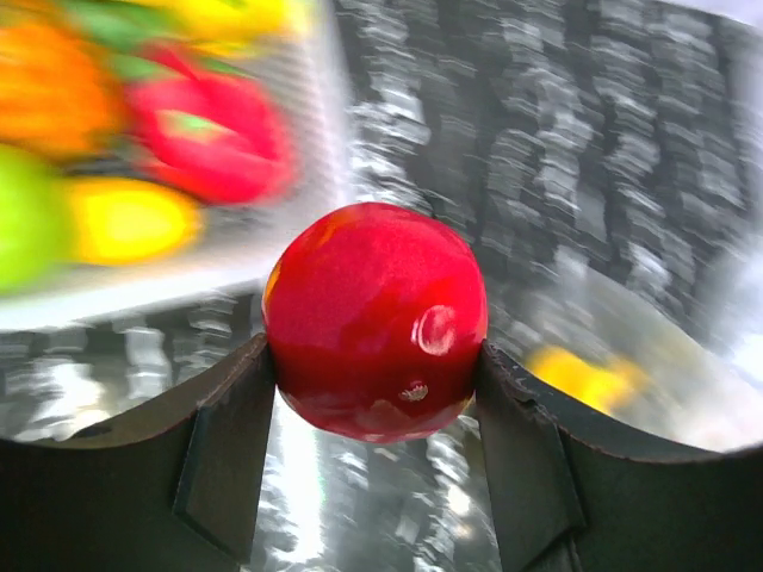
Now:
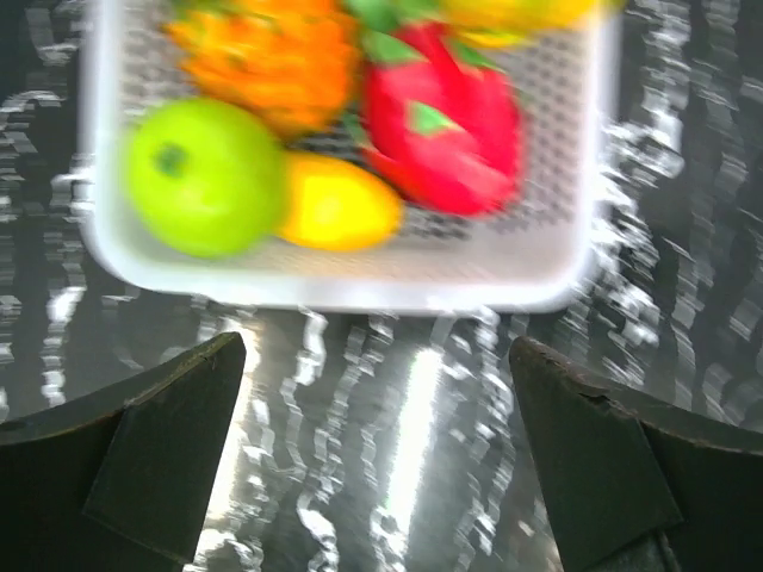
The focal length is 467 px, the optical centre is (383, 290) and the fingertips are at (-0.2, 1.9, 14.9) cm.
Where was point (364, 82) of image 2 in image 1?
[126, 102]
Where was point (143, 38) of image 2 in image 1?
out of view
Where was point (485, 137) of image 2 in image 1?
[253, 134]
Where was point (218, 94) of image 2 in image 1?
out of view
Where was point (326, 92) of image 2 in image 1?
[87, 115]
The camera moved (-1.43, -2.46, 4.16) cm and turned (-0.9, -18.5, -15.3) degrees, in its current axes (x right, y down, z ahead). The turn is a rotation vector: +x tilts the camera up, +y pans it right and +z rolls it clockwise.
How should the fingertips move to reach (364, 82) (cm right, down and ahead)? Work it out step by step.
Same point in image 1: (126, 102)
Lens distortion: small, but there's too little parallax to triangulate reliably
Depth ~ 27.5 cm
Right of the camera = (x - centre x) * depth / focal length = (364 - 383) * 27.5 / 467 = -1.1 cm
Down from the camera = (y - centre y) * depth / focal length = (82 - 290) * 27.5 / 467 = -12.2 cm
From the fingertips = (right, down, depth) - fingertips = (-1.1, -12.2, 27.5) - (-0.2, 1.9, 14.9) = (-0.9, -14.1, 12.6) cm
Would closing now pinch that exact spot? no
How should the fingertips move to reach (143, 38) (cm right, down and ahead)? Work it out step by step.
Same point in image 1: out of view, so can't triangulate
Depth ~ 24.1 cm
Right of the camera ~ -12.6 cm
Down from the camera ~ -13.2 cm
From the fingertips = (right, down, depth) - fingertips = (-12.6, -13.2, 24.1) - (-0.2, 1.9, 14.9) = (-12.4, -15.1, 9.2) cm
Would closing now pinch that exact spot? no
